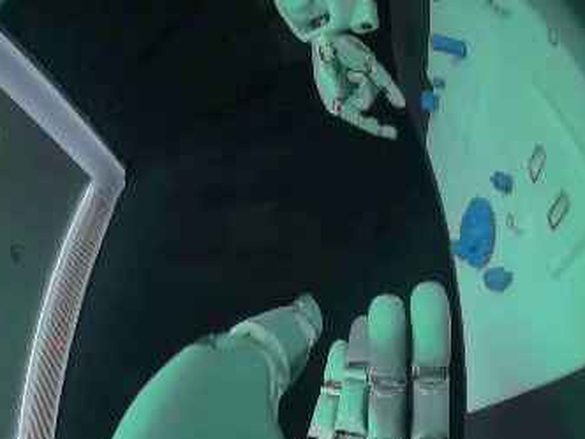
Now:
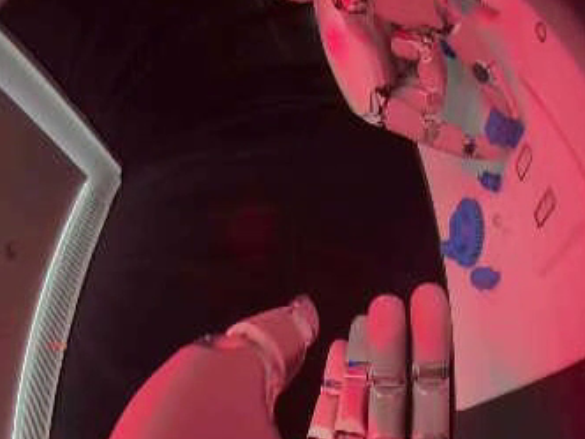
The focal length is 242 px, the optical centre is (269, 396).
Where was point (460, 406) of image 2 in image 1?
[470, 408]
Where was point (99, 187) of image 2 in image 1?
[103, 189]
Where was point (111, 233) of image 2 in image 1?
[116, 234]
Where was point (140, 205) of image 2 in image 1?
[144, 206]
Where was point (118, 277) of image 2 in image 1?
[123, 278]
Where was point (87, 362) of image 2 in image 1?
[91, 363]
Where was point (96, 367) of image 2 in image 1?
[100, 368]
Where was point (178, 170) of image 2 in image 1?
[183, 171]
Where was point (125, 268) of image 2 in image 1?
[130, 270]
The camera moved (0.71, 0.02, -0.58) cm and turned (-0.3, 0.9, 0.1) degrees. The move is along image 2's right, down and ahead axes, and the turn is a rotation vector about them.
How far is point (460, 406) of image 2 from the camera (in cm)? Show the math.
In image 1: (470, 408)
Lens distortion: too large to triangulate
Depth ≈ 24.6 cm
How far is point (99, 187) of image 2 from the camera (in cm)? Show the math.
In image 1: (103, 189)
Lens distortion: too large to triangulate
Depth ≈ 130.5 cm
